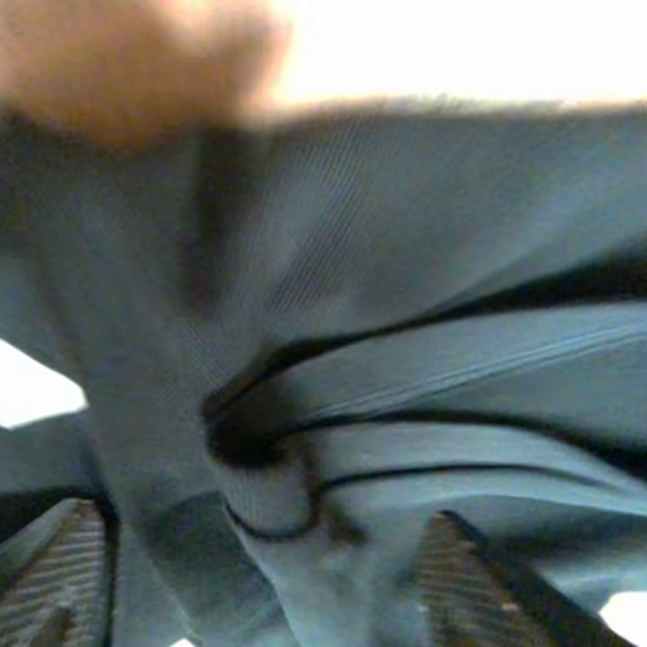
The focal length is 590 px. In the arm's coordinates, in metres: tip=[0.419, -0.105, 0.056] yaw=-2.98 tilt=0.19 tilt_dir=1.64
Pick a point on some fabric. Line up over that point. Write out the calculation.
Fabric: pixel (568, 268)
Spot straight below the gripper: (259, 472)
Offset right in the picture: about 0.055 m
Offset up in the picture: about 0.031 m
Picture right, in the arm's axes = (cos(yaw), sin(yaw)) = (cos(-2.98), sin(-2.98)) = (-0.987, -0.161)
Picture up, in the arm's axes = (-sin(yaw), cos(yaw)) = (0.161, -0.987)
Move = offset right * picture right + offset up * picture up = 0.055 * (-0.987, -0.161) + 0.031 * (0.161, -0.987) = (-0.049, -0.039) m
Goal = tip + move = (0.419, -0.105) + (-0.049, -0.039) = (0.370, -0.144) m
Length of the move = sqrt((-0.049)^2 + (-0.039)^2) = 0.063 m
Lined up to begin with (within 0.02 m)? 0.063 >= 0.02, so no
